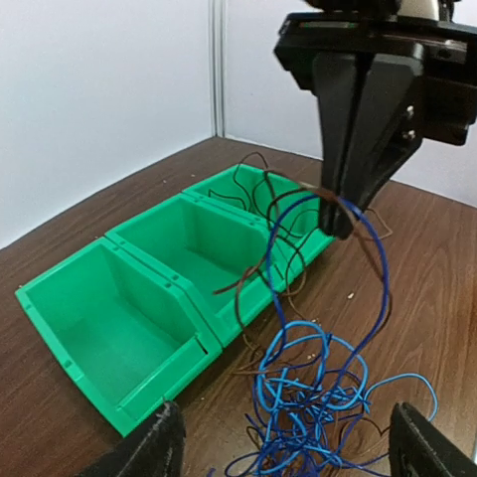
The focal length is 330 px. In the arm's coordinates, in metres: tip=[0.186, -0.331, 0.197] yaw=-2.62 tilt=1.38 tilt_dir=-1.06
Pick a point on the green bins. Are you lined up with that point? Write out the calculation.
Green bins: pixel (105, 338)
Spot straight below the gripper: below the image
Gap right in the image ~ -0.188 m
Gap up in the image ~ 0.159 m
Image right, in the arm's axes = (cos(yaw), sin(yaw)) = (cos(-2.62), sin(-2.62)) = (-0.867, -0.498)
Image up, in the arm's axes = (-sin(yaw), cos(yaw)) = (0.498, -0.867)
Move = gap right * image right + gap up * image up = -0.188 * (-0.867, -0.498) + 0.159 * (0.498, -0.867) = (0.242, -0.044) m
New position = tip + move = (0.186, -0.331) + (0.242, -0.044) = (0.428, -0.375) m
Distance to move = sqrt(0.242**2 + (-0.044)**2) = 0.246 m
Lined up (within 0.02 m)? 0.246 >= 0.02, so no
